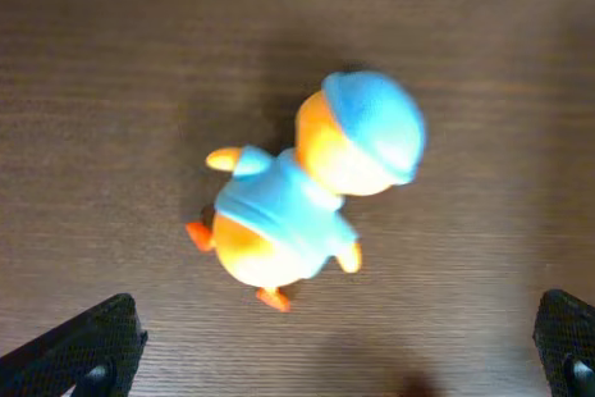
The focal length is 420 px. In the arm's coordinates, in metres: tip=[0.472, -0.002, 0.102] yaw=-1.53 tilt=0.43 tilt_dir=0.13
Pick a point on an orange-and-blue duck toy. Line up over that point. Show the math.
Orange-and-blue duck toy: pixel (280, 231)
Where the gripper would land: (349, 237)
Gap right in the picture ≈ -0.027 m
Gap up in the picture ≈ 0.007 m
Picture right, in the arm's axes = (cos(yaw), sin(yaw)) = (cos(-1.53), sin(-1.53)) = (0.041, -0.999)
Picture up, in the arm's axes = (-sin(yaw), cos(yaw)) = (0.999, 0.041)
Move = gap right × picture right + gap up × picture up = -0.027 × (0.041, -0.999) + 0.007 × (0.999, 0.041) = (0.006, 0.027) m
New position = tip + move = (0.472, -0.002) + (0.006, 0.027) = (0.478, 0.025) m
Distance to move = √(0.006² + 0.027²) = 0.028 m
Lined up before moving (within 0.02 m)? 0.028 ≥ 0.02, so no
